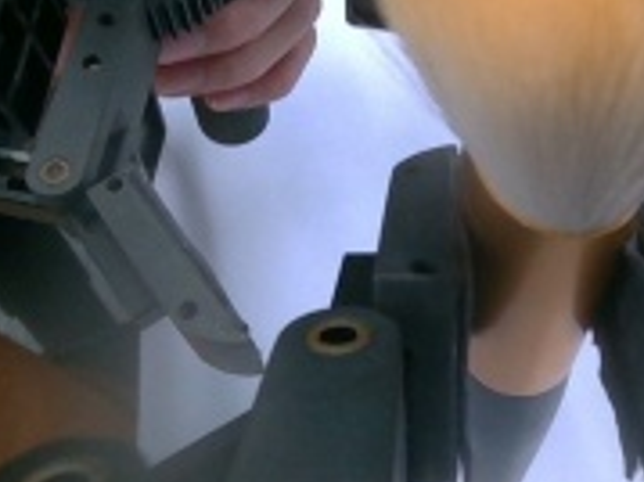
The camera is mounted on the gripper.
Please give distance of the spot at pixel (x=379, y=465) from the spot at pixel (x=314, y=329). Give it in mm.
Approximately 20 mm
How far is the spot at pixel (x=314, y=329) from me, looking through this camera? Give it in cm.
Approximately 7.4 cm
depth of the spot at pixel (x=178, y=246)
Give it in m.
Approximately 0.138 m
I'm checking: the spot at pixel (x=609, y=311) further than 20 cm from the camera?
No
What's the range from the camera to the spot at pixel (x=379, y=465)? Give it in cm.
Approximately 5.6 cm
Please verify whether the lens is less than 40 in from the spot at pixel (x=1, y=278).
Yes
